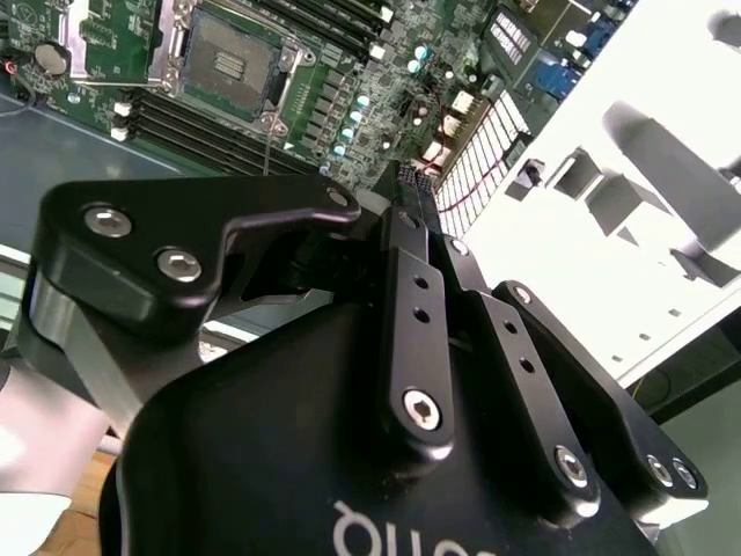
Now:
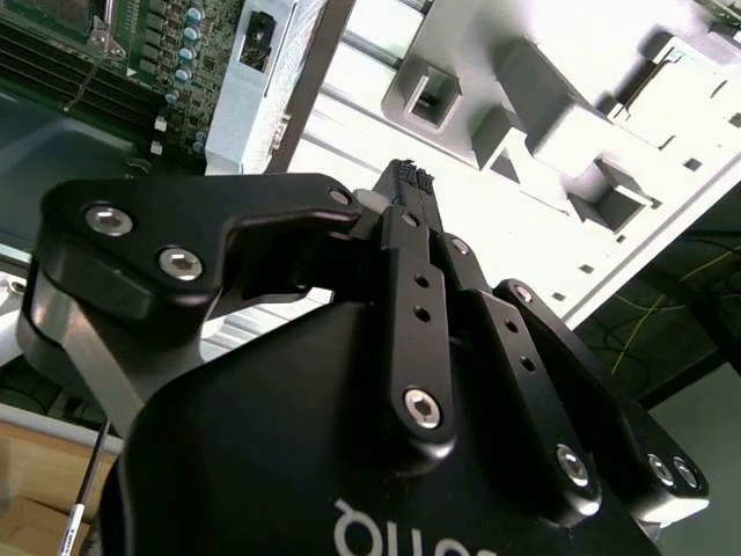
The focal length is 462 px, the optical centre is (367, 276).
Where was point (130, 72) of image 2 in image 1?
[287, 145]
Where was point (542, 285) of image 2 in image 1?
[631, 327]
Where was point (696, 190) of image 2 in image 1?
out of view
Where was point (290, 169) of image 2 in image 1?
hidden
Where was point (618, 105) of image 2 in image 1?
[736, 177]
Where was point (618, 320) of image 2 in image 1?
hidden
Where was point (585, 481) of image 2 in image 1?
on the gripper
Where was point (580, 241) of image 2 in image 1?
[673, 289]
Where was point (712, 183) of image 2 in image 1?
out of view
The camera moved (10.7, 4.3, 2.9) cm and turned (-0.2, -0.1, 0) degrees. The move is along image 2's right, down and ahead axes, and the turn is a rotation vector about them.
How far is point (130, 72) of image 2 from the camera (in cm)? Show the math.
In image 1: (287, 145)
Lens distortion: small
Without the rotation = (287, 145) rotated by (0.2, 0.1, 0) degrees = (288, 143)
Shift in x = 288 - 130 = 158 px
Pixels from centre = 288 - 367 = -79 px
Depth = (focal length * move right - pixels from centre * move ahead) / shift = (462 * 10.7 - (-79) * 2.9) / 158 = (4943.4 - (-229.1)) / 158 = 5172.5 / 158 = 32.7 cm
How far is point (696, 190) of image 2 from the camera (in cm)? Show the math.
In image 1: out of view, so can't triangulate
Depth: about 37.4 cm
